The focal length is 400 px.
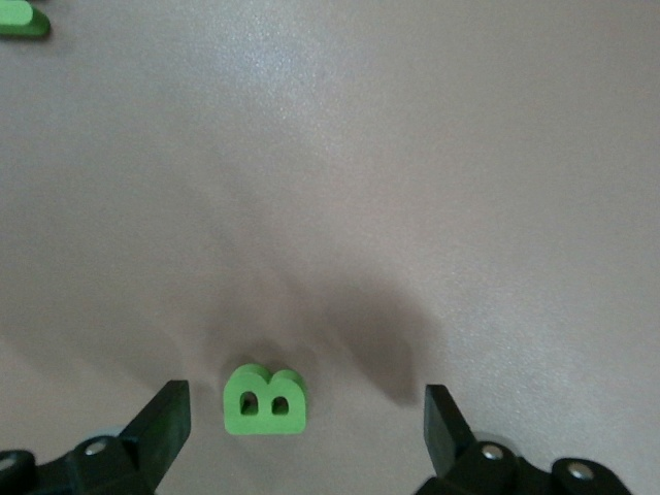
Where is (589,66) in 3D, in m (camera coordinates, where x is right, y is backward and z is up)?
(0.095, -0.147, 0.069)

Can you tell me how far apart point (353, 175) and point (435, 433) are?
95mm

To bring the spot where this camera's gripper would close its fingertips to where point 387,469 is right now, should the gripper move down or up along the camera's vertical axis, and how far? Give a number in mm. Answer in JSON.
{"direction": "down", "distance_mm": 27}

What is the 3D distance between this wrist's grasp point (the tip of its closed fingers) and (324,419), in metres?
0.009

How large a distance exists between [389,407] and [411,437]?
0.016 meters

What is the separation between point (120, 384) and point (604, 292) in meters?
0.195

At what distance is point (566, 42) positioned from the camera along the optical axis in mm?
146

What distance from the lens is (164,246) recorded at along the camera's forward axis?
0.153 m

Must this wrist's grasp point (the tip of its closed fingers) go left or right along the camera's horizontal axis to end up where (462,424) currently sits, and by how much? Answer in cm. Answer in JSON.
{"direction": "right", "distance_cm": 4.9}

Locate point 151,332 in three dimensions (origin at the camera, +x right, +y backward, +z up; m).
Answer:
(-0.072, -0.156, -0.032)

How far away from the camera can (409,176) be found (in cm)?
15.1

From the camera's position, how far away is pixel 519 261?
0.154m

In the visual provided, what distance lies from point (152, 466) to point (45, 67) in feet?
0.479

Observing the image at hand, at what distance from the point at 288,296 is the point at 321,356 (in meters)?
0.027

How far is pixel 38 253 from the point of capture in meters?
0.153

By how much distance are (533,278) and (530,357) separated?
1.24 inches

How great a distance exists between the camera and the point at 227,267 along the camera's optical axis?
0.154m

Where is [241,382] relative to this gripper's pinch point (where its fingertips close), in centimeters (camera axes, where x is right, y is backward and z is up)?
(-2.4, 1.4, 1.3)

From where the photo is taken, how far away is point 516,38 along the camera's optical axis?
14.6 centimetres

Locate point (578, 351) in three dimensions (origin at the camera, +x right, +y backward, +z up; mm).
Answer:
(97, -157, -39)

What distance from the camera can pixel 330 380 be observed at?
15.8 centimetres

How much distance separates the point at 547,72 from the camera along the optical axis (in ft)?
0.483
